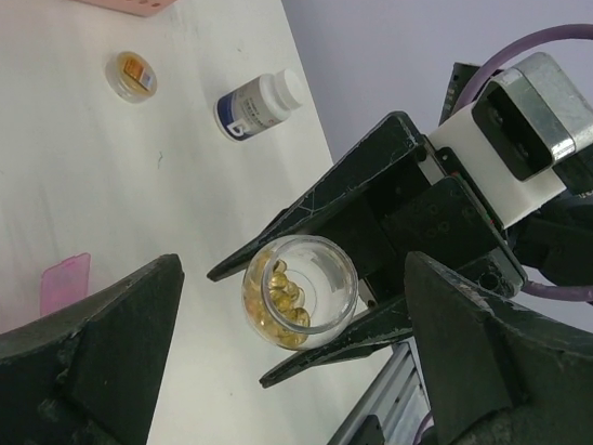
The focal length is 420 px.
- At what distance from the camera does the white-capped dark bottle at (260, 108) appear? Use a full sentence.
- Measured from the camera, the white-capped dark bottle at (260, 108) is 0.408 m away.
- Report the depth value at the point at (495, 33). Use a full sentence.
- The range from the camera to the point at (495, 33) is 0.598 m.
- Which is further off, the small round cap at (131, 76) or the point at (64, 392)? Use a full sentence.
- For the small round cap at (131, 76) versus the point at (64, 392), the deeper object is the small round cap at (131, 76).
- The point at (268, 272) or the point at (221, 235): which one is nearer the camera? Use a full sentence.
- Looking at the point at (268, 272) and the point at (221, 235), what sits nearer the lens is the point at (268, 272).
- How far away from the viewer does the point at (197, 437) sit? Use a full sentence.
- From the viewpoint of this photo, the point at (197, 437) is 0.306 m away.
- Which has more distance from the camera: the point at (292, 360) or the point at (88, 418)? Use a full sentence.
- Of the point at (88, 418) and the point at (292, 360), the camera is farther from the point at (292, 360).
